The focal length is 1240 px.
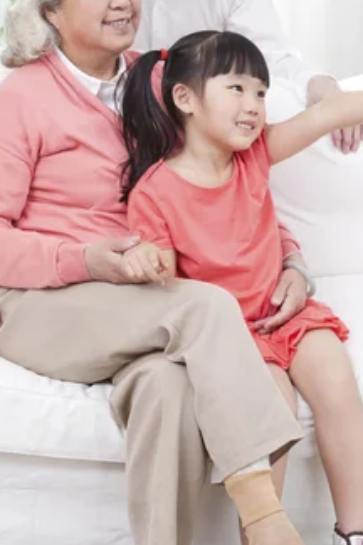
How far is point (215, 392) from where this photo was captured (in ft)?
5.71

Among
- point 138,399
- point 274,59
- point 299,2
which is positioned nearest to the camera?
point 138,399

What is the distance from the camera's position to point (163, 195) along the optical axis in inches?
77.6

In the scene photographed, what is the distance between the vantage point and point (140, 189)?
1.99 metres

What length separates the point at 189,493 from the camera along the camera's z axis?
5.82 feet

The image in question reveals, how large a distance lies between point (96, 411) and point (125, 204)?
1.24 ft

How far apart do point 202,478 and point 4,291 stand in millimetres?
464

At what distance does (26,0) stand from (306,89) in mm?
567

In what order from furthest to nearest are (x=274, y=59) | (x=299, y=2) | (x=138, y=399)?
(x=299, y=2), (x=274, y=59), (x=138, y=399)

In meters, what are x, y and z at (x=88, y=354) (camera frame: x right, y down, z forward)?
(-0.14, 0.12, 1.87)

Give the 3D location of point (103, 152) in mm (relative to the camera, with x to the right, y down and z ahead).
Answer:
(-129, -198, 2051)

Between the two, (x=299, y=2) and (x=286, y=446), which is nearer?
(x=286, y=446)

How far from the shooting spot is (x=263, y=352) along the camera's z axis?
194 cm

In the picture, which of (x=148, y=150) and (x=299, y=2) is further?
(x=299, y=2)

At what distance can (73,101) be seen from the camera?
6.76 feet

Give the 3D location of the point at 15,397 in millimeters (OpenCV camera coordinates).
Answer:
(-244, 184, 1857)

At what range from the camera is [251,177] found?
2.05 meters

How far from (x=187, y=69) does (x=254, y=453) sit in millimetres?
636

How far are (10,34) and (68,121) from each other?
0.20 m

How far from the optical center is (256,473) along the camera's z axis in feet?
5.70

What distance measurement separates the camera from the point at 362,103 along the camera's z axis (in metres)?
2.03

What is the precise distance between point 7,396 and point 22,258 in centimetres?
22

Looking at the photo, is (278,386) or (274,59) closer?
(278,386)
